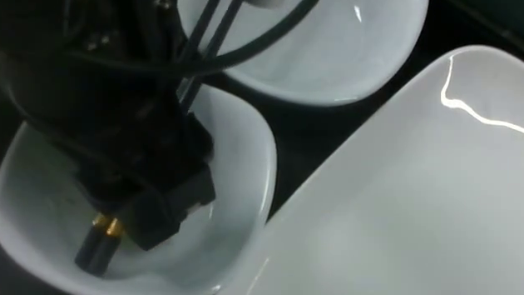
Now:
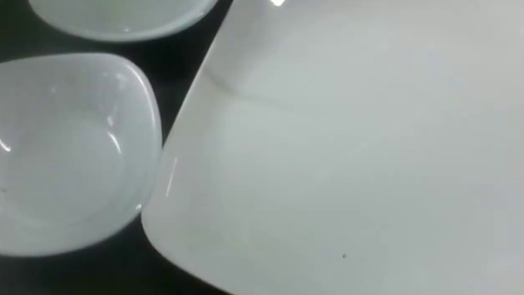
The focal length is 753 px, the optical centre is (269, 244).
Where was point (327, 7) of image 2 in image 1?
[490, 139]
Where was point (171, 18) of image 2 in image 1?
[321, 88]
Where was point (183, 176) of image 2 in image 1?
[272, 265]
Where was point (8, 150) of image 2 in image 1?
hidden
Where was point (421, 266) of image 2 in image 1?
out of view
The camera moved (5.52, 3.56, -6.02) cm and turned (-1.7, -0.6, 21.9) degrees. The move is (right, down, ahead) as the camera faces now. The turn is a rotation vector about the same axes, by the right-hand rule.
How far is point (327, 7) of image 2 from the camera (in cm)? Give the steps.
Match in image 1: (490, 139)
Lens distortion: small
Corrected for the turn = (490, 139) rotated by (1.7, 0.6, -21.9) degrees = (440, 39)
Disparity in x = 440 - 327 = 113 px
Pixels from centre = 440 - 269 = 171 px
Depth = (focal length * move right - pixels from centre * move ahead) / disparity = (753 * 5.52 - 171 * (-6.02)) / 113 = (4156.56 - (-1029.42)) / 113 = 5185.98 / 113 = 45.9 cm
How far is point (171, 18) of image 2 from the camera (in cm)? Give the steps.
Match in image 1: (321, 88)
Lens distortion: small
Corrected for the turn = (321, 88) rotated by (1.7, 0.6, -21.9) degrees = (262, 55)
Disparity in x = 262 - 171 = 91 px
Pixels from centre = 262 - 269 = -7 px
Depth = (focal length * move right - pixels from centre * move ahead) / disparity = (753 * 5.52 - (-7) * (-6.02)) / 91 = (4156.56 - 42.14) / 91 = 4114.42 / 91 = 45.2 cm
